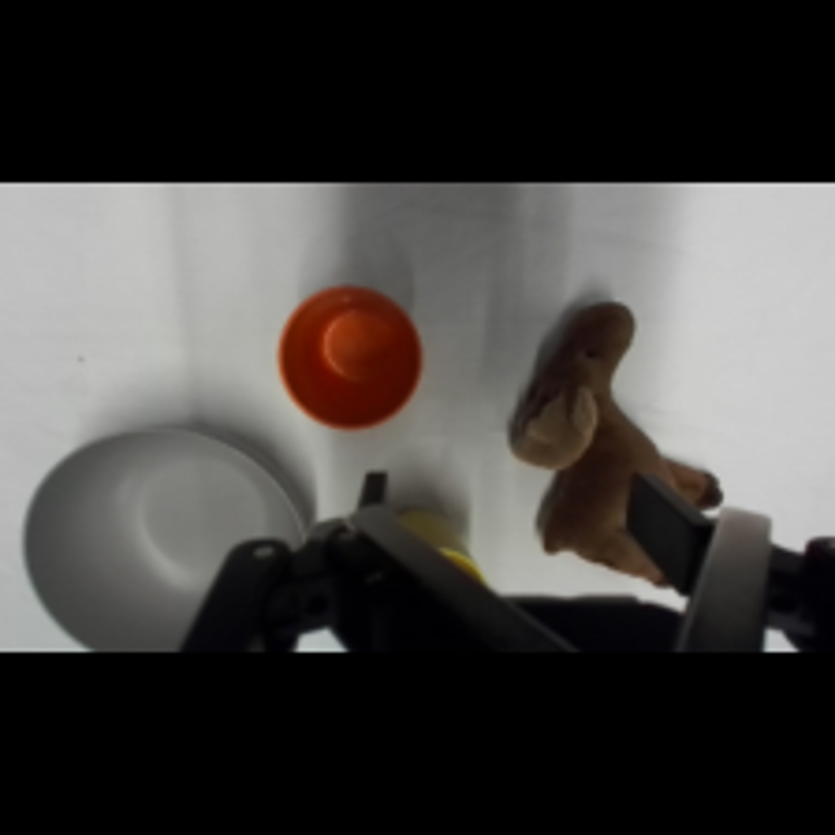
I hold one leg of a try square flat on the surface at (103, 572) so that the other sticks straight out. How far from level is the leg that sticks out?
28 degrees

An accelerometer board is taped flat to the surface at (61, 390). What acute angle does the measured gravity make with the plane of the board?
90 degrees

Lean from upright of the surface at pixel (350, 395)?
13 degrees

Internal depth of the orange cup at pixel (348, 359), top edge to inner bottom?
7 cm

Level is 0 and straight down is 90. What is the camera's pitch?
76 degrees

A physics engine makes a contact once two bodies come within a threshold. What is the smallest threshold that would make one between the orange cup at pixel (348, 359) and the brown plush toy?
8 cm

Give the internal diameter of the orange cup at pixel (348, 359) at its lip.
7 cm

